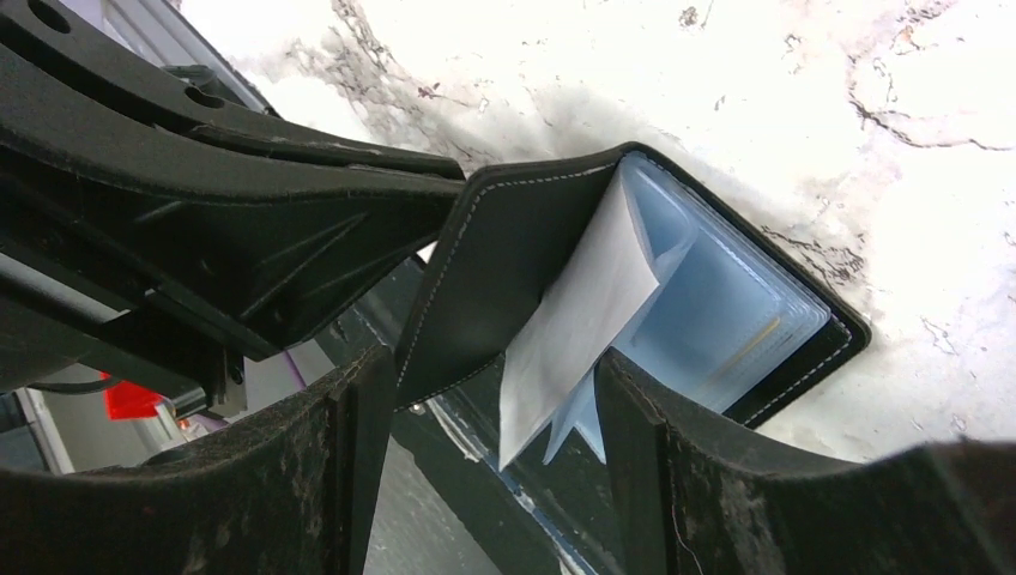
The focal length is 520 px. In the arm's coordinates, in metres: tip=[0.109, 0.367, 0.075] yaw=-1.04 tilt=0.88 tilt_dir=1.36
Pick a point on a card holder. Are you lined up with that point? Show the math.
Card holder: at (524, 209)
Spot straight below the gripper: (553, 327)
Gap right in the picture ≈ 0.005 m (measured parallel to the ground, though from here the point appears left of the landing spot)
Gap up in the picture ≈ 0.041 m
Picture right, in the arm's axes = (cos(yaw), sin(yaw)) = (cos(-1.04), sin(-1.04)) = (0.506, -0.862)
Picture up, in the arm's axes = (-sin(yaw), cos(yaw)) = (0.862, 0.506)
Move = gap right × picture right + gap up × picture up = 0.005 × (0.506, -0.862) + 0.041 × (0.862, 0.506) = (0.038, 0.016) m
Goal = tip + move = (0.109, 0.367) + (0.038, 0.016) = (0.147, 0.383) m
Distance to move = √(0.038² + 0.016²) = 0.041 m
Lined up (within 0.02 m)? 0.041 ≥ 0.02, so no
